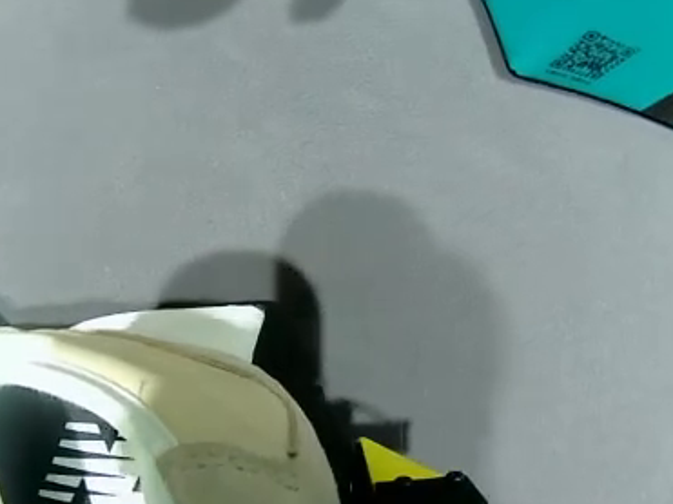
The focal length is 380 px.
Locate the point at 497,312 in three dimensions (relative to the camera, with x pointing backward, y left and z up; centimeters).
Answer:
(-17.3, -7.8, -2.8)

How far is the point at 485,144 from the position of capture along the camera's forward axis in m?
0.187

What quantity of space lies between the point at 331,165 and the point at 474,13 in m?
0.152

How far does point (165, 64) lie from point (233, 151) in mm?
68

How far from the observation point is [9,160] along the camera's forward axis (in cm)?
15.2

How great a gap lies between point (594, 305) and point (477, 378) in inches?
3.45

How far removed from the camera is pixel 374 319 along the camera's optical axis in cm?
16.4

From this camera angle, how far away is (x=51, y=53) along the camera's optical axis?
0.540 feet

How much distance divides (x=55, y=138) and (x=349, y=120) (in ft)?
0.503

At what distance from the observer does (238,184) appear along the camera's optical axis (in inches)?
6.53

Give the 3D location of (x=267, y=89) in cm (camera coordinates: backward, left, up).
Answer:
(-17.5, 3.3, 8.0)

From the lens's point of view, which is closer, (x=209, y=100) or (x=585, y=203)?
(x=209, y=100)

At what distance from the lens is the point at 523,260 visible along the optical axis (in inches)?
7.07

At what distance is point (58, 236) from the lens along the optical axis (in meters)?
0.150

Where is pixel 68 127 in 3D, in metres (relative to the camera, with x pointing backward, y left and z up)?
(-0.159, 0.139, 0.071)

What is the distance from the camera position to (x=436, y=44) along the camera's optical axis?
19.4 cm

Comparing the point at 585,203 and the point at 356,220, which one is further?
the point at 585,203

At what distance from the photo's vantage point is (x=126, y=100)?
0.166 metres

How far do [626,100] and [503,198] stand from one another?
14.8cm

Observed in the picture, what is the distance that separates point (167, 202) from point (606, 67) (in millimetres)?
253

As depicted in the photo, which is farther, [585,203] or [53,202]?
[585,203]
